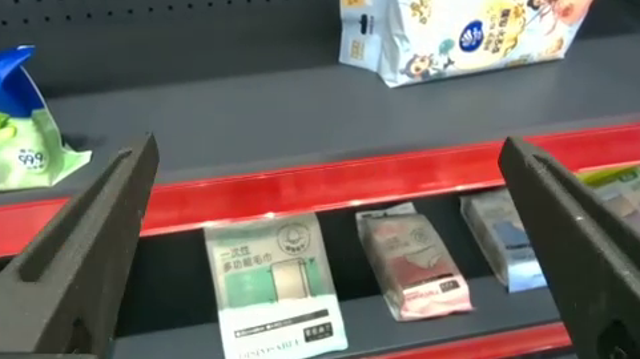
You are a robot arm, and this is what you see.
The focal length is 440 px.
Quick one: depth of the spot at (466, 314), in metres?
0.688

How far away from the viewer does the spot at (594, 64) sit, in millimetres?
455

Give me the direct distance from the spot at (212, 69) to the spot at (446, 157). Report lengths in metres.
0.250

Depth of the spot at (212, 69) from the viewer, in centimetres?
44.7

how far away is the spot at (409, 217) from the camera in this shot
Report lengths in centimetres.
77.6

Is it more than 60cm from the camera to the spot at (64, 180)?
no

